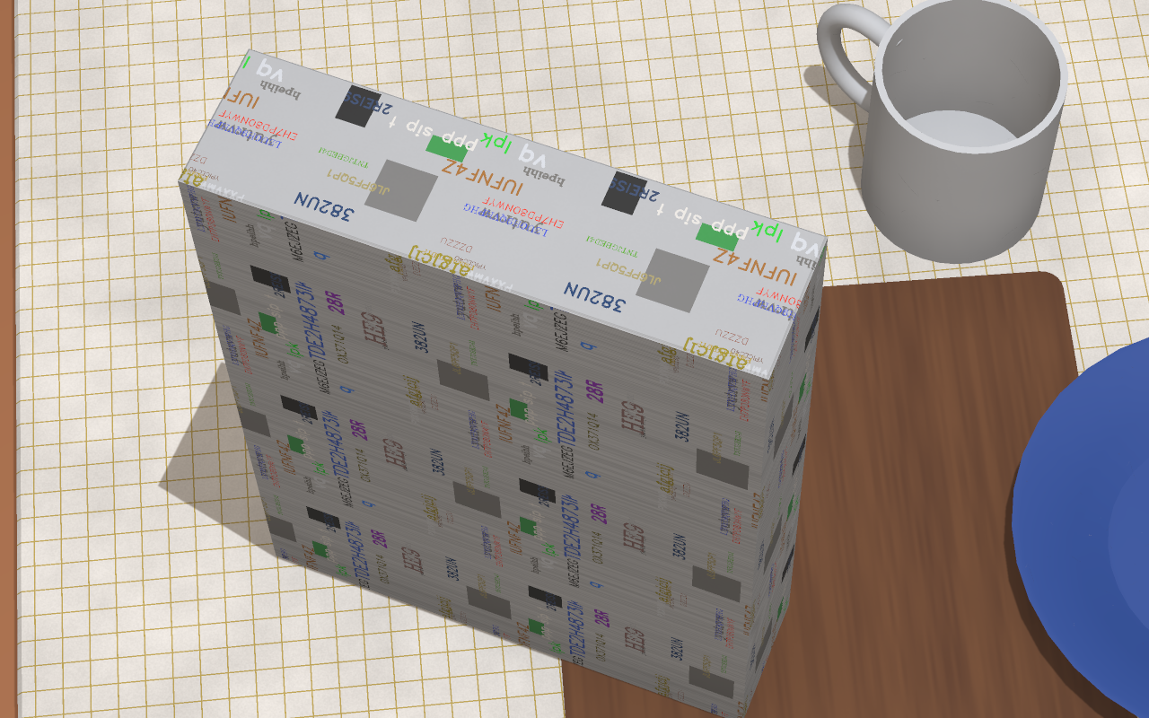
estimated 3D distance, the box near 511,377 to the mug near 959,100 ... 37.0 cm
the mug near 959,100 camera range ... 124.9 cm
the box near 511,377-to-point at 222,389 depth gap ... 25.6 cm
